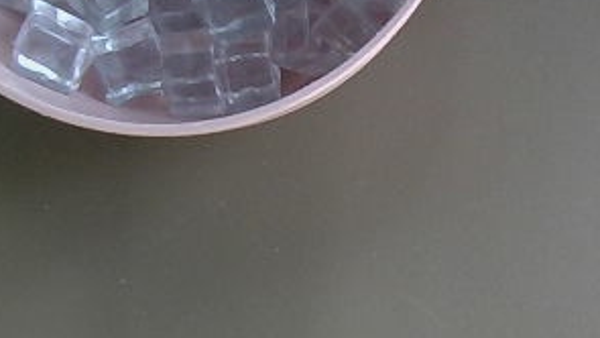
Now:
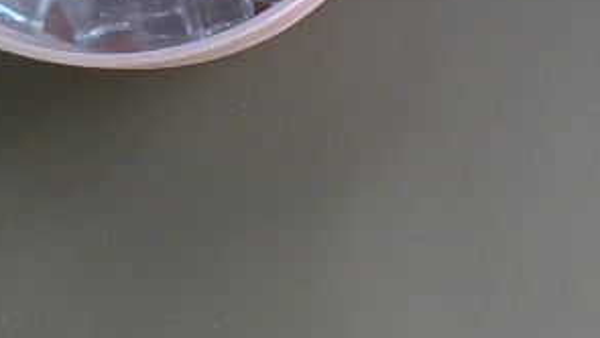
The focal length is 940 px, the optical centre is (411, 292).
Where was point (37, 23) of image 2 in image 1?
[71, 84]
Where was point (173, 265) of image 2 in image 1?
[188, 316]
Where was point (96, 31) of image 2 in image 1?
[128, 90]
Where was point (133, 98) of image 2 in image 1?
[154, 152]
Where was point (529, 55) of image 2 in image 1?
[541, 126]
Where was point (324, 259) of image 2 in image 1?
[336, 315]
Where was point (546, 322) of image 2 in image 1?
out of view
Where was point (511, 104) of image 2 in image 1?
[522, 172]
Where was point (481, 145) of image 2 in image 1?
[491, 210]
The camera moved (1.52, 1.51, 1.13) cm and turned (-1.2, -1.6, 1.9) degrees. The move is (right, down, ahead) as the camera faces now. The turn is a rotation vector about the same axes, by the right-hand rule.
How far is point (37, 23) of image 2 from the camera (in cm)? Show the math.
Same point in image 1: (71, 84)
Lens distortion: small
With the camera's turn undone = (71, 84) rotated by (1.2, 1.6, -1.9) degrees = (92, 76)
Parallax in x = 92 - 37 = 55 px
Pixels from centre = 92 - 411 = -319 px
Depth = (focal length * move right - pixels from centre * move ahead) / parallax = (940 * 1.52 - (-319) * 1.13) / 55 = (1428.8 - (-360.47)) / 55 = 1789.27 / 55 = 32.5 cm
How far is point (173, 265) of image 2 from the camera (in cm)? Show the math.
Same point in image 1: (188, 316)
Lens distortion: small
With the camera's turn undone = (188, 316) rotated by (1.2, 1.6, -1.9) degrees = (216, 303)
Parallax in x = 216 - 173 = 43 px
Pixels from centre = 216 - 411 = -195 px
Depth = (focal length * move right - pixels from centre * move ahead) / parallax = (940 * 1.52 - (-195) * 1.13) / 43 = (1428.8 - (-220.35)) / 43 = 1649.15 / 43 = 38.4 cm
